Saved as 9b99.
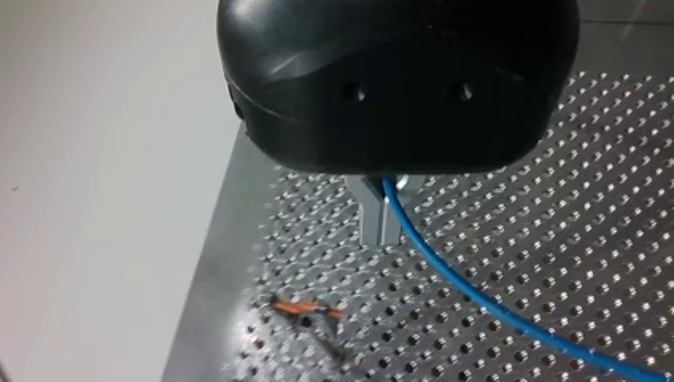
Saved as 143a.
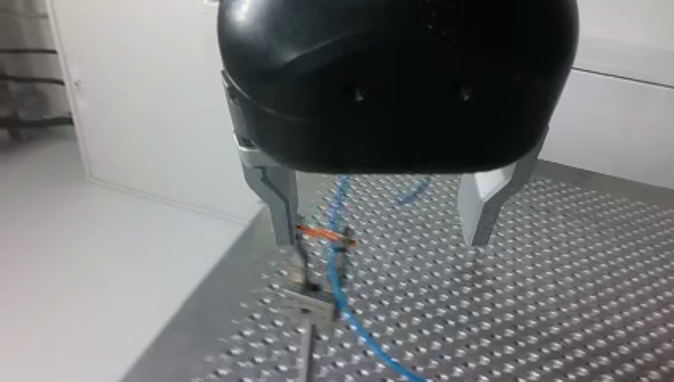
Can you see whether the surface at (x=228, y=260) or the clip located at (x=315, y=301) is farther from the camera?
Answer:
The surface at (x=228, y=260).
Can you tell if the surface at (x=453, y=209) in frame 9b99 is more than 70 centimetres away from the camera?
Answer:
No.
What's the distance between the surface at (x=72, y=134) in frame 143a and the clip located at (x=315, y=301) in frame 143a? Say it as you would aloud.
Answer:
Two hundred seven centimetres.
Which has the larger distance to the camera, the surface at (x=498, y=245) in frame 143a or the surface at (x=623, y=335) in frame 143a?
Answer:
The surface at (x=498, y=245) in frame 143a.
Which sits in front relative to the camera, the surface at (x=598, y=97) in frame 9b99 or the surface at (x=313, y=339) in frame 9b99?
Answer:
The surface at (x=313, y=339) in frame 9b99.
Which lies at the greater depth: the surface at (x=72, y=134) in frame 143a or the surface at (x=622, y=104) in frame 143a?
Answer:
The surface at (x=72, y=134) in frame 143a.
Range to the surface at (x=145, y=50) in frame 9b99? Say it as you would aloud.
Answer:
Fifty-six centimetres.
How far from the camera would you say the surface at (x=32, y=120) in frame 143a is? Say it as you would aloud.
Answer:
One hundred eighty-six centimetres.
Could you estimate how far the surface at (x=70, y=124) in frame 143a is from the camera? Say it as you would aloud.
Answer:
One hundred eighty-nine centimetres.
